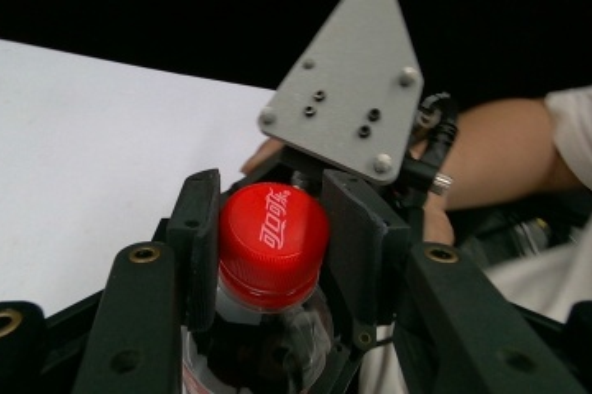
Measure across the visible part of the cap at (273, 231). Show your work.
Actual size ~ 3.7 cm
Edge pixels: (273, 183), (273, 311)
Apparent size = 311 - 183 = 128 px
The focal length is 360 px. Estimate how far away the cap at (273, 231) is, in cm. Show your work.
Distance = focal length * actual size / apparent size = 360 * 3.7 / 128 = 10.4 cm
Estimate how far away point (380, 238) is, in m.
0.078
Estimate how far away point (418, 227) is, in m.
0.163
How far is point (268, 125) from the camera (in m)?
0.134
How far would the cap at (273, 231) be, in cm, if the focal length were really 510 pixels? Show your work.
Distance = focal length * actual size / apparent size = 510 * 3.7 / 128 = 14.7 cm
